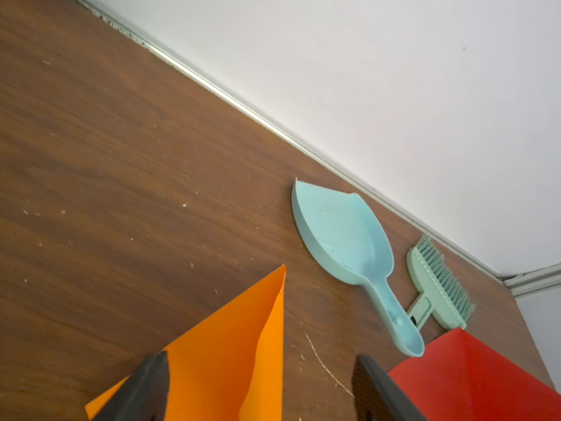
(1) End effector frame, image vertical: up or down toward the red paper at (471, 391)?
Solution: down
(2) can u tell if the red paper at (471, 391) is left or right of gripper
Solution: right
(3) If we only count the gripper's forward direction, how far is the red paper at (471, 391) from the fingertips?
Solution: 15 cm
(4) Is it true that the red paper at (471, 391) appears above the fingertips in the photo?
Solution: no
